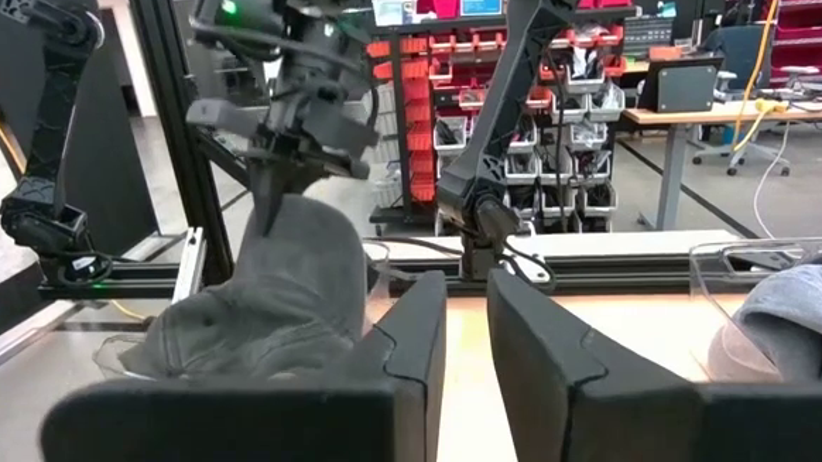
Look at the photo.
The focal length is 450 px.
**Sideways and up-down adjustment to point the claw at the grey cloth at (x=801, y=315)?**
right 21.9 cm; down 9.7 cm

